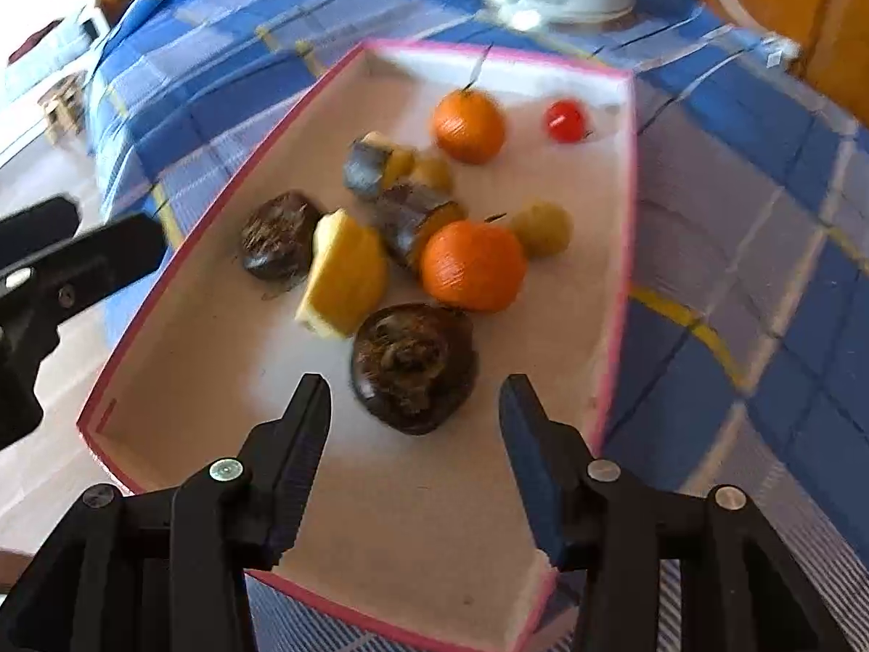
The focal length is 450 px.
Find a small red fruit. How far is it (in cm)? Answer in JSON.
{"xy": [566, 123], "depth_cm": 22.8}
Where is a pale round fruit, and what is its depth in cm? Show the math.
Position in the image: (541, 228)
Endpoints: (529, 204), (559, 253)
Size in pixels = √((559 - 529)² + (253 - 204)²) = 57 px
Real size ≈ 2.5 cm
Depth = focal length × real size / size in pixels = 450 × 2.5 / 57 = 19.7 cm
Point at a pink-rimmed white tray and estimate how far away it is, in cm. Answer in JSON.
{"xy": [417, 549], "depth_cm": 13.1}
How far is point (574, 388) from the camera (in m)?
0.158
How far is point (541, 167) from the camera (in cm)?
23.0
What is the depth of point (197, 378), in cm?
18.0
